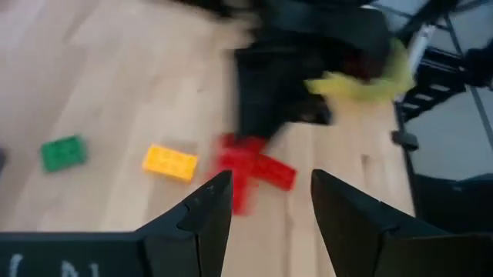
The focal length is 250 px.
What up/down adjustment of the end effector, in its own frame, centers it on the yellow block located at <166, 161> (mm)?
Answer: 82mm down.
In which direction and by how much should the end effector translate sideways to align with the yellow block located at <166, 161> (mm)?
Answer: 118mm to the left.
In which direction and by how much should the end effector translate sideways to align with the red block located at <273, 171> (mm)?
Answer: 24mm to the right.
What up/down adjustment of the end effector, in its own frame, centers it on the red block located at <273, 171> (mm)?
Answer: 109mm down.
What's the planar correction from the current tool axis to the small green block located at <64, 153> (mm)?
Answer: 235mm to the left, 62mm down.
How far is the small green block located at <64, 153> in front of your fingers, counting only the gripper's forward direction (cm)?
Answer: 18.0cm.
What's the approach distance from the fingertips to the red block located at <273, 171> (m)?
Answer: 0.226m.
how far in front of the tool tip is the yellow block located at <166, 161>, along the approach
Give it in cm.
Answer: 20.1cm.
